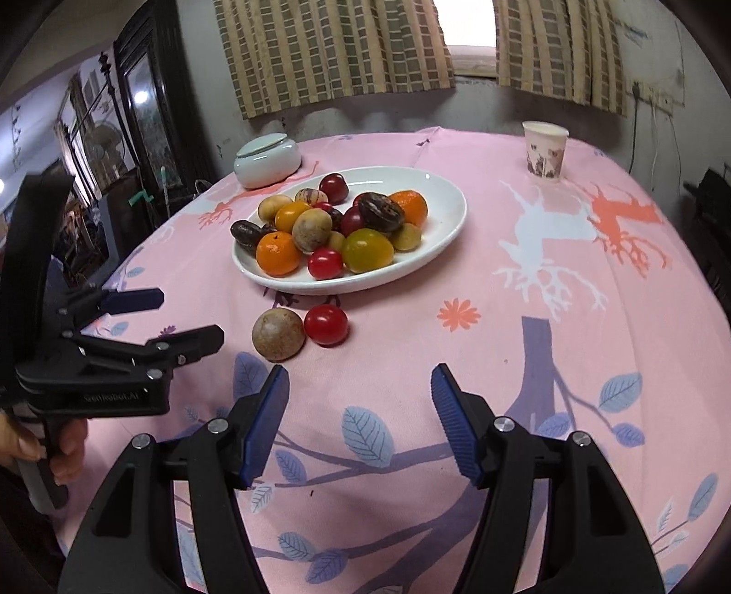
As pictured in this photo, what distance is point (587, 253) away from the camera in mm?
215

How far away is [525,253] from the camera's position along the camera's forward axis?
238mm

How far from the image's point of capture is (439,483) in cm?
12.7

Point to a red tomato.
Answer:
(325, 324)

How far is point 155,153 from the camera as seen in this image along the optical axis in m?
1.141

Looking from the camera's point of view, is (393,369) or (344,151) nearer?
(393,369)

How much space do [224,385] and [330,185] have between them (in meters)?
0.267

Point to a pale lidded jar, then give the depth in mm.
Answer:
(268, 156), 457 mm

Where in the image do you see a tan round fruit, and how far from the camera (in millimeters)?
(278, 335), 195 millimeters

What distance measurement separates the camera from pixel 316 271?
0.237 metres

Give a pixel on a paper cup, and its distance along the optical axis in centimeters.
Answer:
(545, 152), 29.7 centimeters

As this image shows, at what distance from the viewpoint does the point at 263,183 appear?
485 millimetres

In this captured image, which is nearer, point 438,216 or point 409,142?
point 438,216

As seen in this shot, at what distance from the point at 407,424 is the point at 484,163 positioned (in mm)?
409

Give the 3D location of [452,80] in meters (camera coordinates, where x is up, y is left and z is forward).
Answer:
(0.760, -0.310, 0.740)

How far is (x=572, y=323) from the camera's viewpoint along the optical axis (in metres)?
0.175

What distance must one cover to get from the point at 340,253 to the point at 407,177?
180mm

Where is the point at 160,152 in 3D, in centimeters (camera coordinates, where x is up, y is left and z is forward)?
(82.7, 116.2, 112.6)

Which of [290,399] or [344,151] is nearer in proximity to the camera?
[290,399]

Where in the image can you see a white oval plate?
(443, 228)

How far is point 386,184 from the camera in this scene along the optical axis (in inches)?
14.17

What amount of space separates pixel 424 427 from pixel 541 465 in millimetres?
97
